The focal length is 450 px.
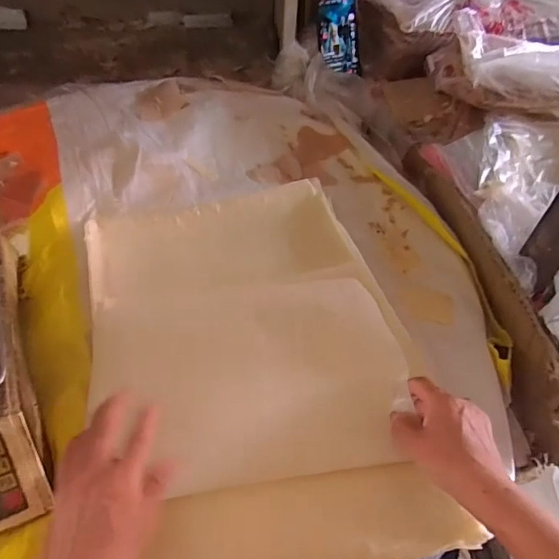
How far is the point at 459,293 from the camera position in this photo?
572 millimetres

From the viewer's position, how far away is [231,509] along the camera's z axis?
0.379 m

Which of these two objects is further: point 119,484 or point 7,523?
point 7,523

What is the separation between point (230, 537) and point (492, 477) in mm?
215

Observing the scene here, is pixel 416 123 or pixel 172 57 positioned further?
pixel 172 57

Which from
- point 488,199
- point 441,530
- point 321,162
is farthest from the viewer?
point 321,162

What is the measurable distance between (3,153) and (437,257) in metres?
0.693

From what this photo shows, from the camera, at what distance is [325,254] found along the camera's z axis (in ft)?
1.858

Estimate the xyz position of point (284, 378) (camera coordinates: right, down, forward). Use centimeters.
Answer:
(0.5, 10.1, 45.3)

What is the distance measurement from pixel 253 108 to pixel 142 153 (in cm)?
23.5

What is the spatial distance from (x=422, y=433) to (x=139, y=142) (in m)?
0.584

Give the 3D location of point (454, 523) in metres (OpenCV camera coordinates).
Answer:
(0.150, 0.209, 0.385)

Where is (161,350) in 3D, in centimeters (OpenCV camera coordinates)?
(-12.7, 7.7, 47.7)

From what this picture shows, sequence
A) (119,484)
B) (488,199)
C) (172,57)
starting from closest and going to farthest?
(119,484) → (488,199) → (172,57)

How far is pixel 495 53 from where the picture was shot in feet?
2.248

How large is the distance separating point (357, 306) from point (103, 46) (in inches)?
35.68

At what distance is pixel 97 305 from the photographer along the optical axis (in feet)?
1.673

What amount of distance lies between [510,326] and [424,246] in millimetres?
164

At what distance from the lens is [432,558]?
0.438 metres

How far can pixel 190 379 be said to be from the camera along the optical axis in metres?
0.448

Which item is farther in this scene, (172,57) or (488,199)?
(172,57)

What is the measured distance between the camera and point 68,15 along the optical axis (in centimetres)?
111.3

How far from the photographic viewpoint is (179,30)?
1.096 meters
